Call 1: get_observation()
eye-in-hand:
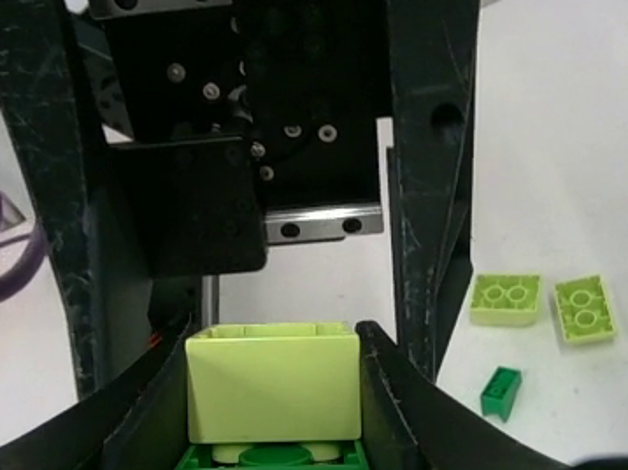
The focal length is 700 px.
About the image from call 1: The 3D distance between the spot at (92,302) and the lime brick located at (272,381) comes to 0.062 metres.
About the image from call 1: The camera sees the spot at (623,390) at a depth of 0.430 metres.
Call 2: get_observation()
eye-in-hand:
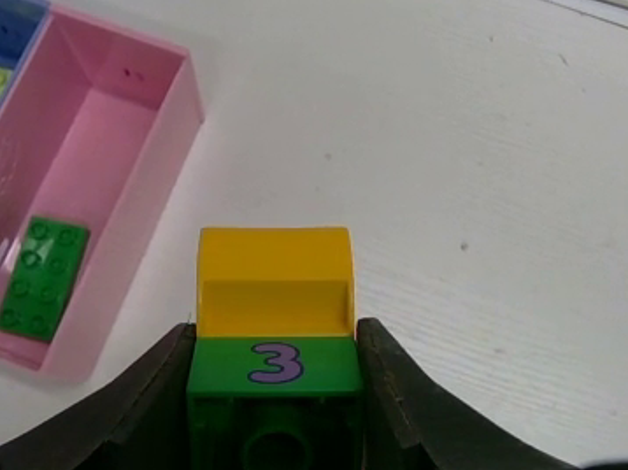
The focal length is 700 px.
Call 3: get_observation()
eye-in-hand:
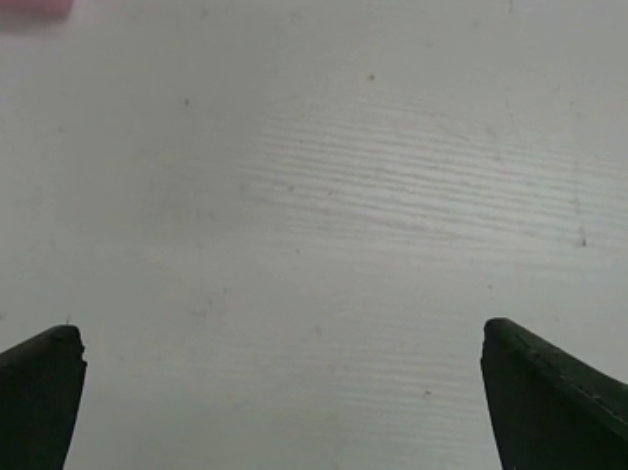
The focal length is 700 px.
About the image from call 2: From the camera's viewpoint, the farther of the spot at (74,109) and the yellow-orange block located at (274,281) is the spot at (74,109).
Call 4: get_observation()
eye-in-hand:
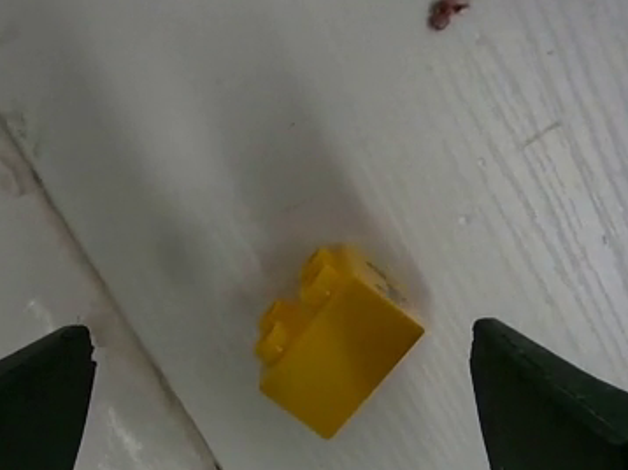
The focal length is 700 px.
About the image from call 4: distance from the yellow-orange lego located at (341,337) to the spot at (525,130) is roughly 0.067 metres
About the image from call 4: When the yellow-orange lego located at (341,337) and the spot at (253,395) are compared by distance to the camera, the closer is the yellow-orange lego located at (341,337).
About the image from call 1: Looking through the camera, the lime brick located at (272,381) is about 0.125 metres away.
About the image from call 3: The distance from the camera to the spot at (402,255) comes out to 0.320 metres.
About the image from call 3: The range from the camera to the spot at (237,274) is 0.319 metres.
